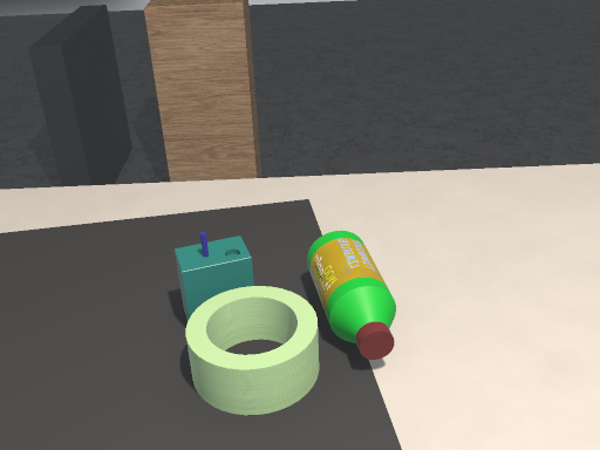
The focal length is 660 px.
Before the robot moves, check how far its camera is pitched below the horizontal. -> 30°
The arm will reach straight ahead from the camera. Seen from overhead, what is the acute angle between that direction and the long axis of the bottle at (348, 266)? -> 10°
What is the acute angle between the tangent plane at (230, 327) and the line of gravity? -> 0°
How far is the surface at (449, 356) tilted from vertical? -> 90°
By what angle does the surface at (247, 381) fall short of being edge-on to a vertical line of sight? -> 0°
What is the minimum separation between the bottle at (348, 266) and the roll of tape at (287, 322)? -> 0.015 meters
